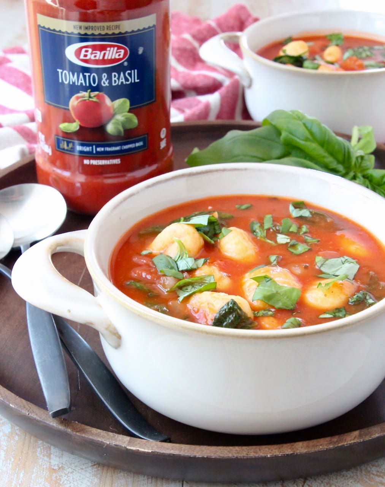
Depth to the gnocchi dumpling at [213, 305], please. -> about 48.5 cm
Assess if the jar label is at a larger distance from the camera than the spot at pixel [322, 409]. -> yes
Depth reading at the spoon handle at [104, 384]? -> about 50.4 cm
Next: the bowl handle at [58, 287] or the barilla logo, which is closer to the camera? -> the bowl handle
Which one is more distant from the lens: the spot at pixel [137, 137] or the spot at pixel [333, 97]? -> the spot at pixel [333, 97]
what depth is the spot at pixel [220, 311] at -> about 47.7 cm
Say how far the bowl handle at [58, 287] is from the jar label at [98, 83]. -> about 16.4 cm
